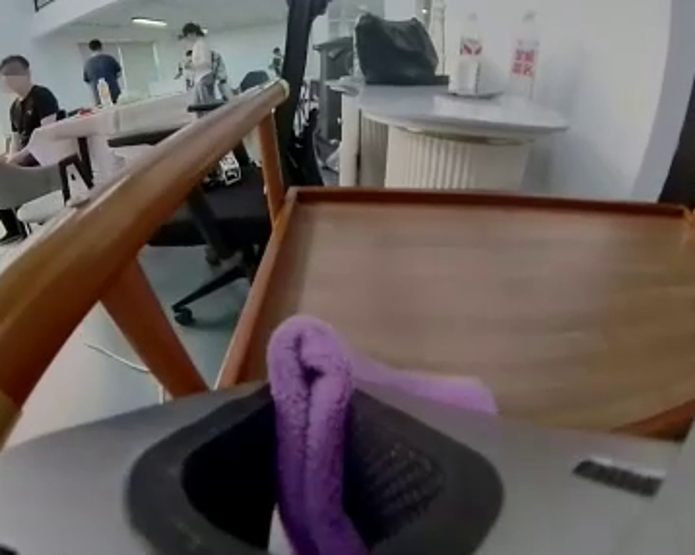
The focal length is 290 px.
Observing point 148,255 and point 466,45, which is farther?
point 148,255

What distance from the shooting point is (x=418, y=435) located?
0.250ft

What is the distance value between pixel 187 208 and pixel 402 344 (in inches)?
24.97

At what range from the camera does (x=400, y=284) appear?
0.234 m

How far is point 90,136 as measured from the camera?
102.2 cm

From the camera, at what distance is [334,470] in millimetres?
97

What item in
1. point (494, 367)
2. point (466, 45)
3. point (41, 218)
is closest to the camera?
point (494, 367)

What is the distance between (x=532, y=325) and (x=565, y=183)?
27.71 inches

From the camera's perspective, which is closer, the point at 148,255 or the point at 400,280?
the point at 400,280

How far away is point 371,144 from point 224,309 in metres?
0.852

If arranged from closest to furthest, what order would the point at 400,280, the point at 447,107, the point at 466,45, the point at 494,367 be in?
the point at 494,367
the point at 400,280
the point at 447,107
the point at 466,45

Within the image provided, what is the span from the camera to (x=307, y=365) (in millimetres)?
89

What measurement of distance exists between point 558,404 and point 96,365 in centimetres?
119.8

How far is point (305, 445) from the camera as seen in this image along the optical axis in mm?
94

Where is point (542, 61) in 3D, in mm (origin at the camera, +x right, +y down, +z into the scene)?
(598, -604, 656)

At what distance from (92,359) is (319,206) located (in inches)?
41.86

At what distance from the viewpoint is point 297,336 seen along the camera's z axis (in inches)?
3.58

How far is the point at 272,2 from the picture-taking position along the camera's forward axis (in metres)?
3.244

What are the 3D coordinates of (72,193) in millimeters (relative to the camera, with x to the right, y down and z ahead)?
(-1165, -335, 891)

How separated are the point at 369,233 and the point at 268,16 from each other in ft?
17.026

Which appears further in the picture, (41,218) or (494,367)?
(41,218)

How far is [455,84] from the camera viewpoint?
29.31 inches

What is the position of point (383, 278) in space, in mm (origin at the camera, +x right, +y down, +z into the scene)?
(29, 1, 238)
